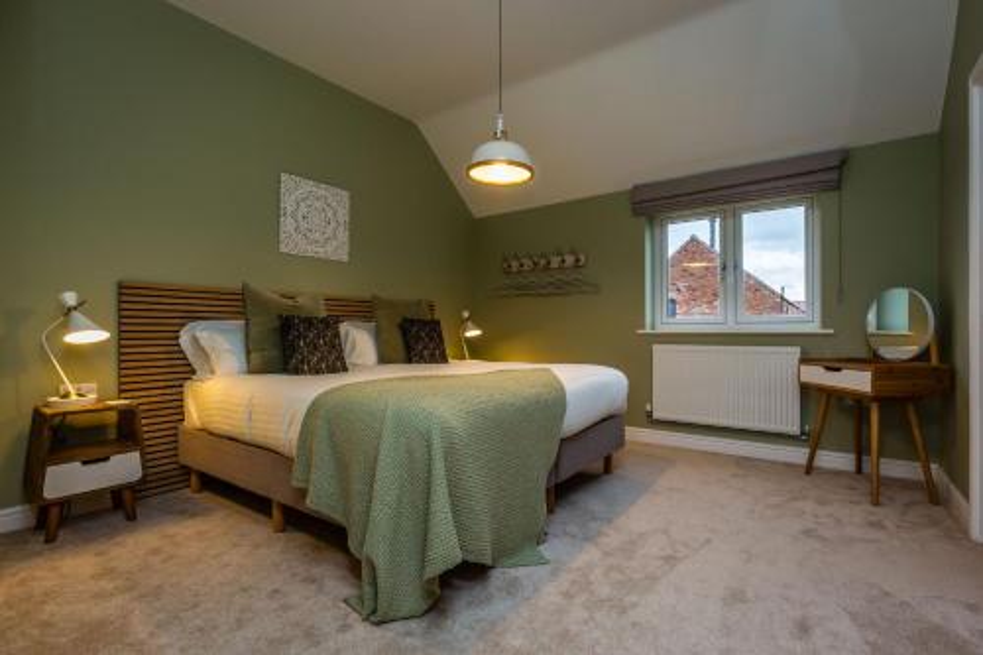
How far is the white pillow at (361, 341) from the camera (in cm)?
345.7
